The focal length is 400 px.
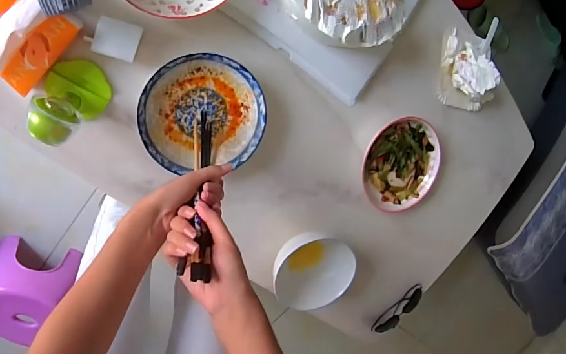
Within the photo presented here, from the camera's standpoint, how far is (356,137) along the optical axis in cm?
67.2

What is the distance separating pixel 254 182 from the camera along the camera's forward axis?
64.5cm

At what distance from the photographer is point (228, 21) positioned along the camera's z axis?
1.769 feet

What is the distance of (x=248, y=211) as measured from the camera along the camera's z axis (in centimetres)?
66.1

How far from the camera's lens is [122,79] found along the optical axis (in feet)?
1.70

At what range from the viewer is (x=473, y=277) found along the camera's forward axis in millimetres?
1536

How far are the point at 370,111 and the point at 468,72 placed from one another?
201mm

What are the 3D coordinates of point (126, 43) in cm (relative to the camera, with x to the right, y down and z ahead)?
(-20.0, -18.1, 47.6)

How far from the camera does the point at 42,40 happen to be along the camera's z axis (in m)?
0.41

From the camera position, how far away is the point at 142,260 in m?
0.37

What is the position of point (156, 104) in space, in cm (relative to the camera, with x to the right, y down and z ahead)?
(-17.7, -10.5, 53.6)

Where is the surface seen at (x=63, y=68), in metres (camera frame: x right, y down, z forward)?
(-0.300, -0.157, 0.480)

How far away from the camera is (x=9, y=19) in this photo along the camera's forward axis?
14.79 inches
